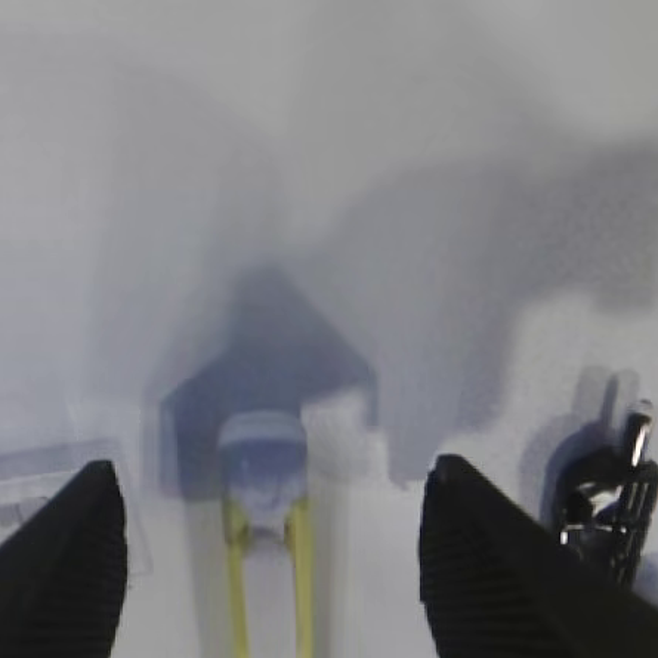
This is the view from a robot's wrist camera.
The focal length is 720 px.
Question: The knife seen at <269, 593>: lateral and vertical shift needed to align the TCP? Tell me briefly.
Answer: Go 0.0 cm right and 2.1 cm down.

